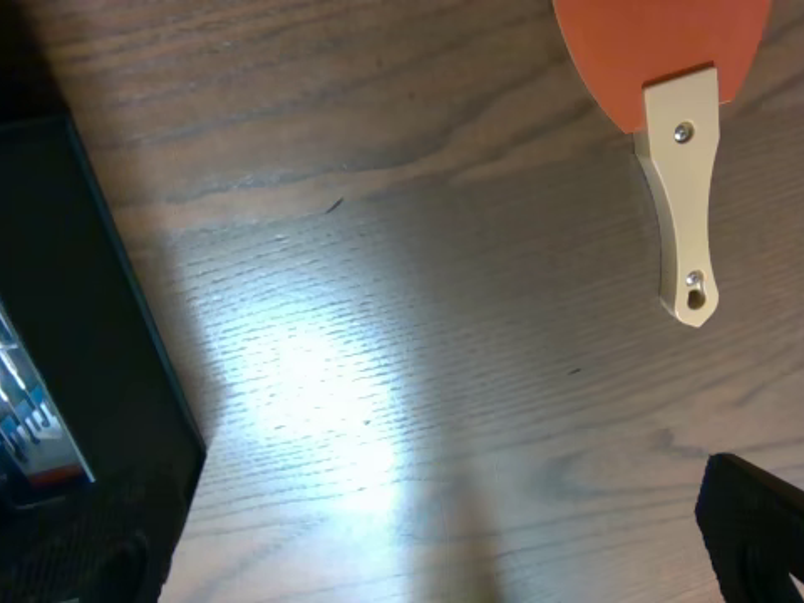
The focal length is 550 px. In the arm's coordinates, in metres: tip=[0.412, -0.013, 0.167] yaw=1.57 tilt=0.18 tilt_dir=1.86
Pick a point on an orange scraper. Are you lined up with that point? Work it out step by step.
Orange scraper: at (662, 51)
Spot straight below the gripper: (374, 235)
Gap right in the picture ≈ 0.124 m
Gap up in the picture ≈ 0.080 m
Picture right, in the arm's axes = (cos(yaw), sin(yaw)) = (cos(1.57), sin(1.57)) = (0.001, 1.000)
Picture up, in the arm's axes = (-sin(yaw), cos(yaw)) = (-1.000, 0.001)
Move = gap right × picture right + gap up × picture up = 0.124 × (0.001, 1.000) + 0.080 × (-1.000, 0.001) = (-0.080, 0.124) m
Goal = tip + move = (0.412, -0.013) + (-0.080, 0.124) = (0.332, 0.111) m
Distance to move = √((-0.080)² + 0.124²) = 0.148 m
Lined up (within 0.02 m)? 0.148 ≥ 0.02, so no
